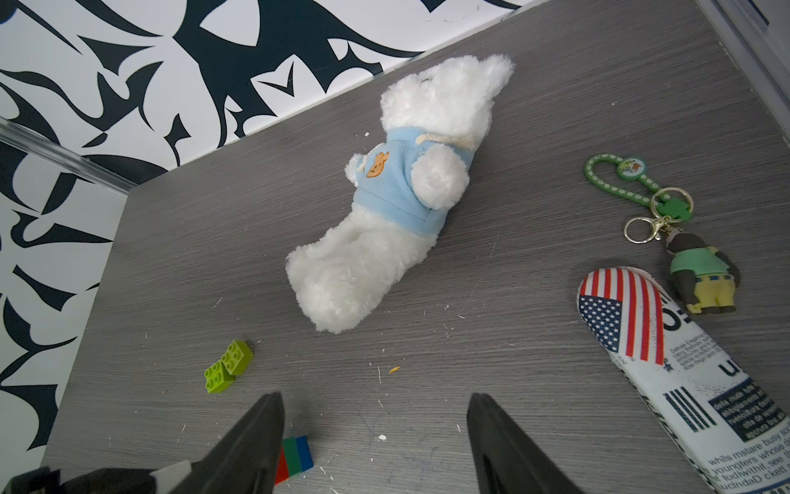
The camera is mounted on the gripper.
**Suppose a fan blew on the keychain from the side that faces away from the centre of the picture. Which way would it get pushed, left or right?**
Left

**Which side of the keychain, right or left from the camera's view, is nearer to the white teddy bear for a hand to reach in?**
Left

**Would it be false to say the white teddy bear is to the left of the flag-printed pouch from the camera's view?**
No

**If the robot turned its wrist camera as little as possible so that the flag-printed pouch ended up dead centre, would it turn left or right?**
Right

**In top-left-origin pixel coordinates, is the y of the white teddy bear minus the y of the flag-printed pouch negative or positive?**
Negative

